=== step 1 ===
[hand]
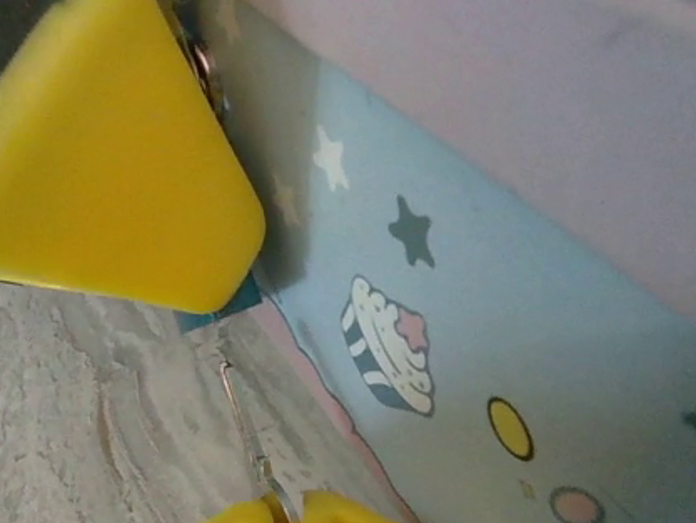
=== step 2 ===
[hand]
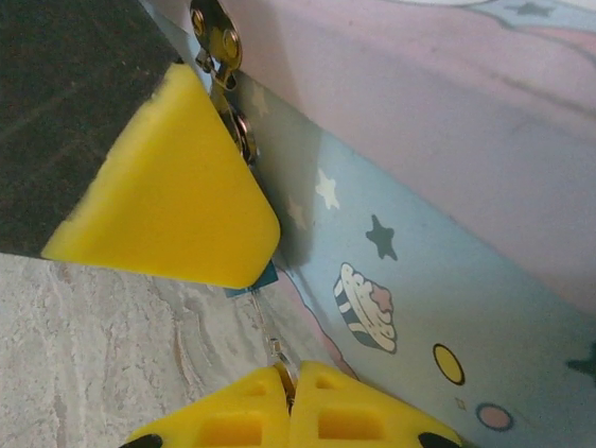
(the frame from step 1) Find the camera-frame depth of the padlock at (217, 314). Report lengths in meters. Looks like 0.094 m.
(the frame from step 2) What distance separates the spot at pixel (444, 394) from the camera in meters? The spot at pixel (444, 394) sits about 0.066 m away.
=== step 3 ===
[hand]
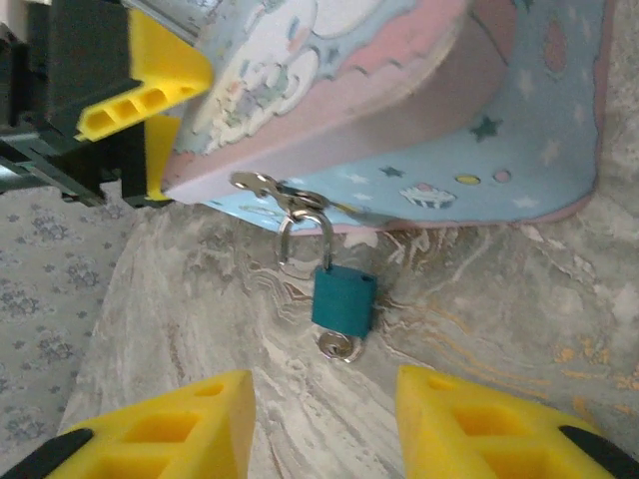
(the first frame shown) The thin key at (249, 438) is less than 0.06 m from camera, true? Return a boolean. False
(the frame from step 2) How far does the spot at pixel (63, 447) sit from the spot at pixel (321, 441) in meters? Estimated: 0.148 m.
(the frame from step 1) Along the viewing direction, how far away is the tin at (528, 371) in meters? About 0.058 m.
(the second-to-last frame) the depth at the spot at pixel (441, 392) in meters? 0.067 m from the camera.
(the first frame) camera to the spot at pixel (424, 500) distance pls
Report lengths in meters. Depth: 0.083 m.
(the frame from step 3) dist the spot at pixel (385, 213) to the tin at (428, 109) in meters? approx 0.070 m
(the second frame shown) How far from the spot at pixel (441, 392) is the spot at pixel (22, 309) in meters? Estimated: 0.217 m.
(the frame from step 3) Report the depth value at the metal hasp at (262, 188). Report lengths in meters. Roughly 0.140 m.
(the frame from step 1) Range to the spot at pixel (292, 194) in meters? 0.082 m from the camera.
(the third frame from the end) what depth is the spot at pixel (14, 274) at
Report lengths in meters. 0.062 m from the camera.
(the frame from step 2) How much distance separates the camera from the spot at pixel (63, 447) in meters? 0.158 m or so.
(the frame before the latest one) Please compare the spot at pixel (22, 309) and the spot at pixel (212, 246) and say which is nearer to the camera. That would be the spot at pixel (212, 246).
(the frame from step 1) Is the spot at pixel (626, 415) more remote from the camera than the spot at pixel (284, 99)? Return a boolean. False
